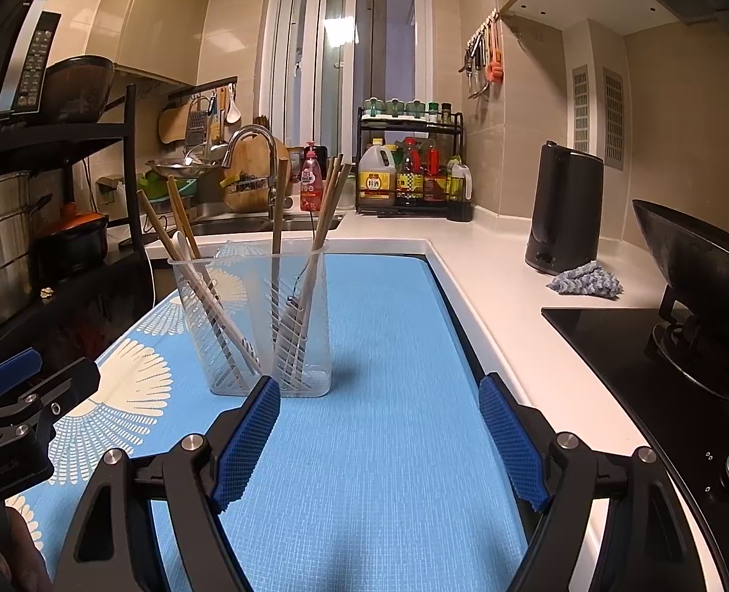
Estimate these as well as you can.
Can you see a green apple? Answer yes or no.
no
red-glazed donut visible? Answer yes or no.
no
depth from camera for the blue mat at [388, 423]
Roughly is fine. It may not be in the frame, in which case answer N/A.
about 11 inches
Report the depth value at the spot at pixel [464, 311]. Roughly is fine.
about 16 inches
